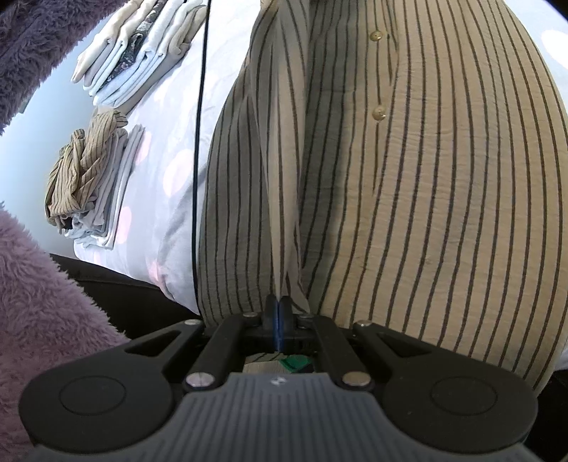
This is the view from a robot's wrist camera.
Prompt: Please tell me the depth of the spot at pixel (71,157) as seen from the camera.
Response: 0.370 m.

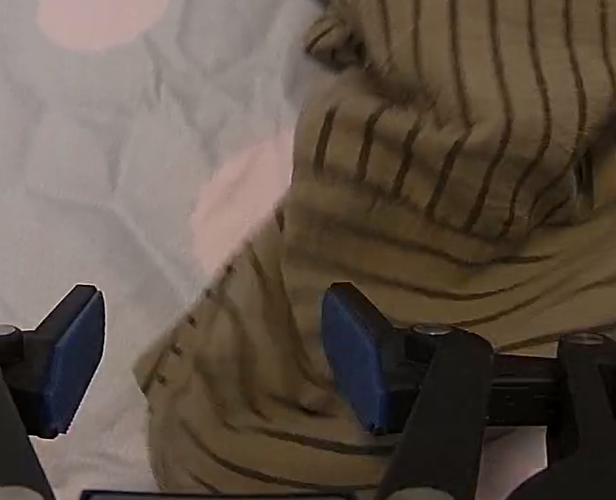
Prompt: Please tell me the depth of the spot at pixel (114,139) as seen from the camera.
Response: 0.283 m.

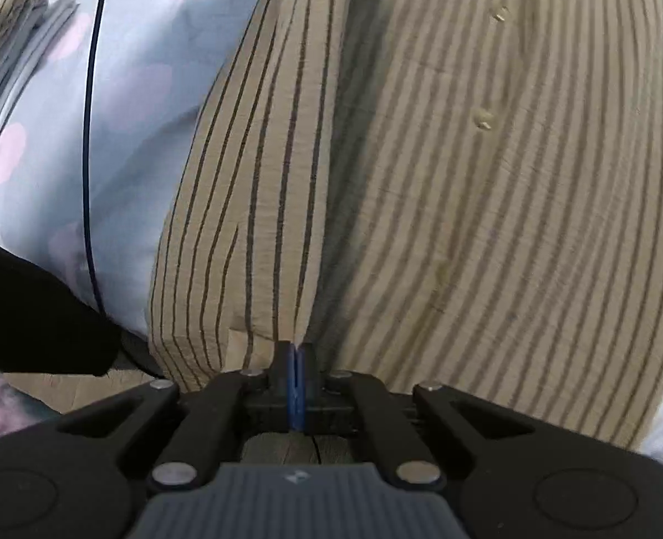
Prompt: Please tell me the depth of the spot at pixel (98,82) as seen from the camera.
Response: 0.301 m.

